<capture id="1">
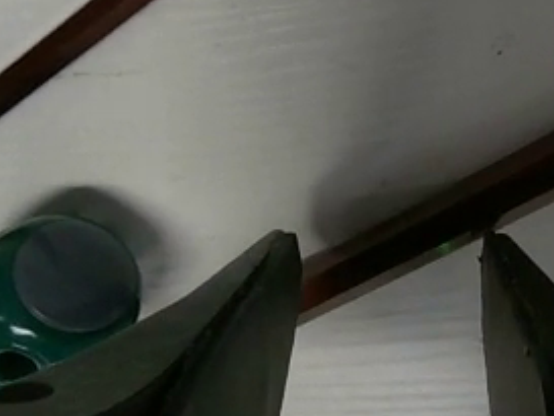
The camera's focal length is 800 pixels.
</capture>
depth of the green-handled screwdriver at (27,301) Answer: about 150 mm
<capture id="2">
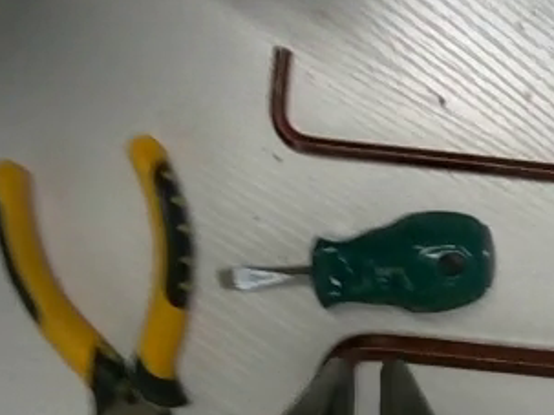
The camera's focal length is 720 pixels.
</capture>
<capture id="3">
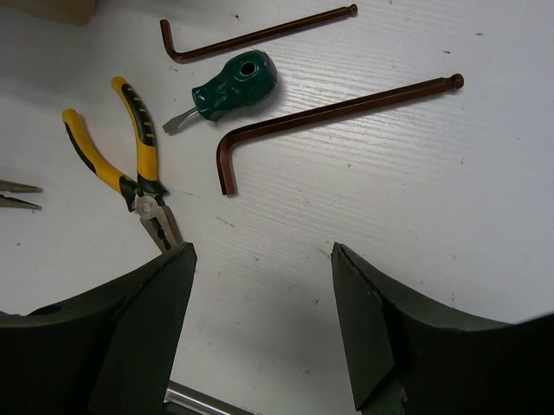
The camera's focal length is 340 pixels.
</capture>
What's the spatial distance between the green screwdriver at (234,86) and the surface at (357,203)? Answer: about 117 mm
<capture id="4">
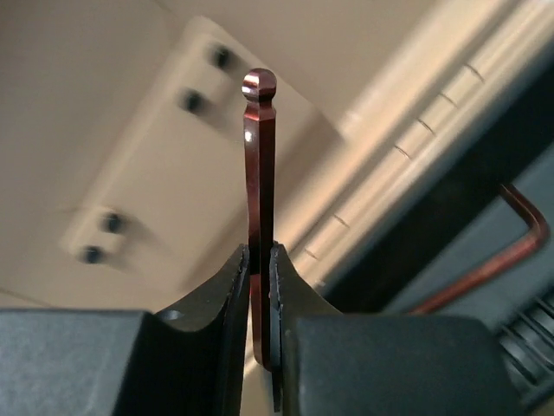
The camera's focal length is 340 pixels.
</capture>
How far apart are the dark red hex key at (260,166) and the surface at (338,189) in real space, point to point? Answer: about 120 mm
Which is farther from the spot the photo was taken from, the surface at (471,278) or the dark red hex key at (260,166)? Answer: the surface at (471,278)
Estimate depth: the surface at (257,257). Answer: about 131 mm
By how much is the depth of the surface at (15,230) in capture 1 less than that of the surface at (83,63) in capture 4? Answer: 29 mm
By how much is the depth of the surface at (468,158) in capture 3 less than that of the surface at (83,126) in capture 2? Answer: 48 mm
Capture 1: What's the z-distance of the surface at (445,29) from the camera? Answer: about 127 mm
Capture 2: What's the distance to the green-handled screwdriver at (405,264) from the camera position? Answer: about 229 mm
